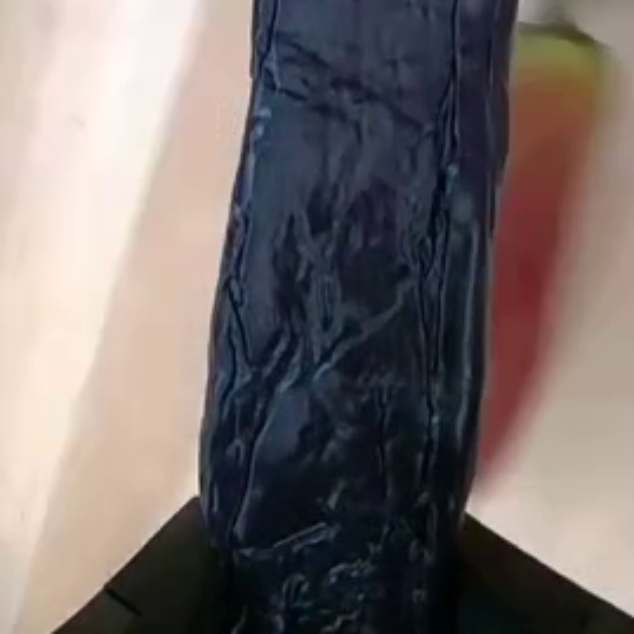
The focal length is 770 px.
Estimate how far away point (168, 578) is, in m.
0.081
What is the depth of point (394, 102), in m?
0.082
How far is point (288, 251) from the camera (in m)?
0.085
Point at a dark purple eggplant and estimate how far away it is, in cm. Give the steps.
Pixel: (345, 371)
Edge pixels: (210, 368), (480, 394)
Size in the image = sqrt((480 - 210)**2 + (394 - 368)**2) = 271 px
Actual size ~ 3.1 cm
Distance = focal length * actual size / size in the image = 770 * 3.1 / 271 = 8.8 cm
